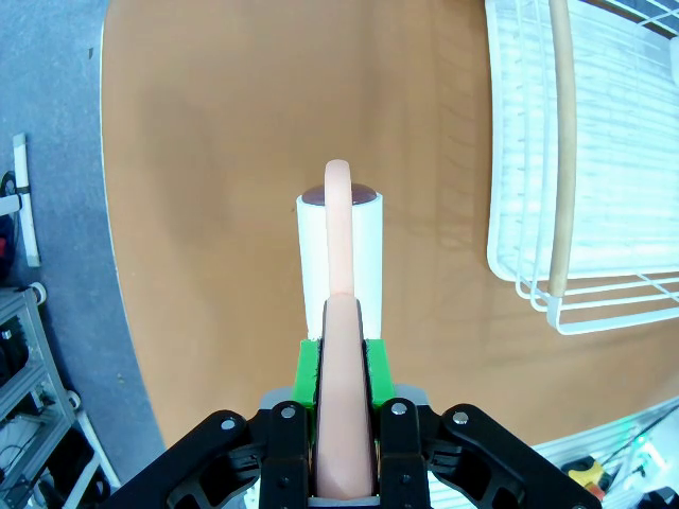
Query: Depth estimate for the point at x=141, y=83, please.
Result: approximately 31.0 centimetres
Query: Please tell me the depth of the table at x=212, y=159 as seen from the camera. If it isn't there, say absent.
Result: approximately 33.5 centimetres
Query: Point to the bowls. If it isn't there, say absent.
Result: absent
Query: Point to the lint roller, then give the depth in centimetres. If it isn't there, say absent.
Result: x=341, y=249, 16.7 centimetres
